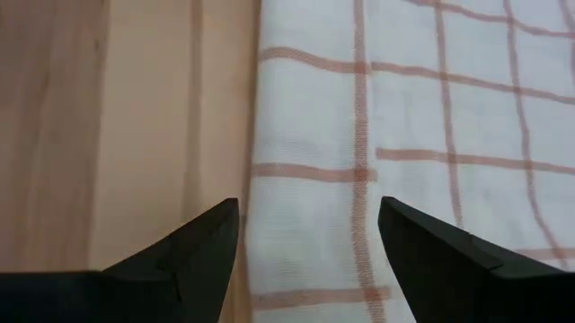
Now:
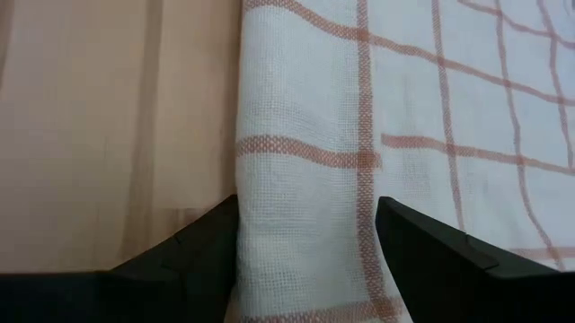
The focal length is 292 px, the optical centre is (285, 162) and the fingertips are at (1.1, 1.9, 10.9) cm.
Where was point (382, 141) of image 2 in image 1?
[379, 156]
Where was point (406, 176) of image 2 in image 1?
[403, 184]
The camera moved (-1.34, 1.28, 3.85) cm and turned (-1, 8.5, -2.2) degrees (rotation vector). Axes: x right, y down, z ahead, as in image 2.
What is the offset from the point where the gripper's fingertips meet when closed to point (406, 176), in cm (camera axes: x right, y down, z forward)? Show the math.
In image 1: (403, 184)
Lens distortion: small
With the camera's turn undone = (403, 184) rotated by (1, -8.5, 2.2) degrees = (354, 181)
Shift in x = 354 - 406 = -52 px
Pixels from centre = 354 - 285 = 69 px
Depth = (focal length * move right - pixels from centre * move ahead) / shift = (292 * (-1.34) - 69 * 3.85) / (-52) = (-391.28 - 265.65) / (-52) = -656.93 / (-52) = 12.6 cm
Right of the camera = (x - centre x) * depth / focal length = (406 - 285) * 12.6 / 292 = 5.2 cm
Down from the camera = (y - centre y) * depth / focal length = (176 - 162) * 12.6 / 292 = 0.6 cm
From the fingertips = (right, down, depth) - fingertips = (5.2, 0.6, 12.6) - (1.1, 1.9, 10.9) = (4.1, -1.3, 1.7) cm
Would the fingertips close on that exact spot? no
